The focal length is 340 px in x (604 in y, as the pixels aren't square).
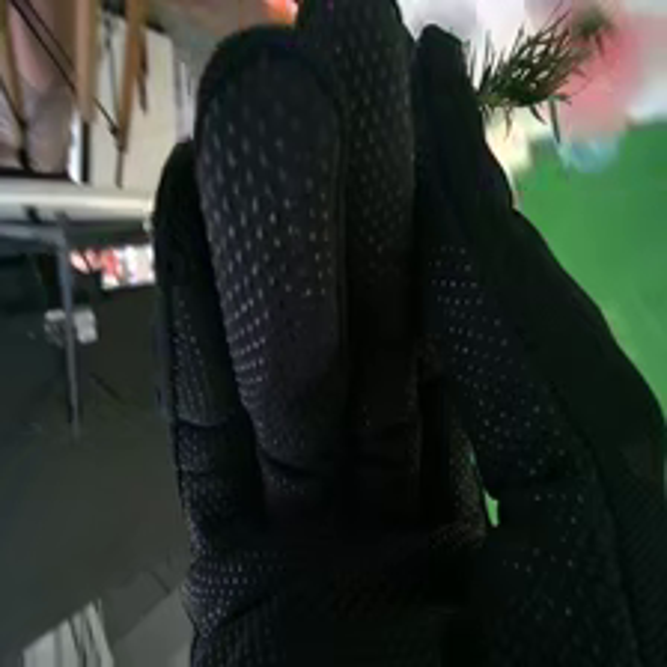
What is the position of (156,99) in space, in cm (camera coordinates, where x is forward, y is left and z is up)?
(203.2, 109.9, 79.4)

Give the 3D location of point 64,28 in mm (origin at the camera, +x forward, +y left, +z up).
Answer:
(690, 564, 353)

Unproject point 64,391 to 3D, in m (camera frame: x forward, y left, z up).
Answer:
(0.618, 0.506, -0.063)

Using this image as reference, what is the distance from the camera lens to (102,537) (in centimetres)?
65.9

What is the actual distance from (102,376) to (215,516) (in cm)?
73.4

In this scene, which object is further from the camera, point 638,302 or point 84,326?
point 638,302

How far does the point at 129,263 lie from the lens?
0.716m

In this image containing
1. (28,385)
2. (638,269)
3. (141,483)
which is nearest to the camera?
(28,385)

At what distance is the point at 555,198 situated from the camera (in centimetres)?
108.6

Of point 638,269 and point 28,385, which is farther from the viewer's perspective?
point 638,269

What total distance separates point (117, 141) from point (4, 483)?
48.4 cm

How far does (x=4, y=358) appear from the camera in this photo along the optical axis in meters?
0.562

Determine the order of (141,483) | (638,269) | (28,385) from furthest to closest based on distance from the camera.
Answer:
(638,269), (141,483), (28,385)

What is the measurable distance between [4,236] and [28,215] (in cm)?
5.3

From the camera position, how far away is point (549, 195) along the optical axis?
43.08 inches

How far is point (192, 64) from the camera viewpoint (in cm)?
227.9

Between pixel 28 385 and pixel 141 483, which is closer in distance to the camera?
pixel 28 385

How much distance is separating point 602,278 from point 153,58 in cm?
232.7

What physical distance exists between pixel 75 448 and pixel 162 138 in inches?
68.07

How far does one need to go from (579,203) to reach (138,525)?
4.326ft

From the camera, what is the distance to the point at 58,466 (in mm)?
609

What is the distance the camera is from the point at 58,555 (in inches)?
23.84

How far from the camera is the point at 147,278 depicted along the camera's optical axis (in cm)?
74.8
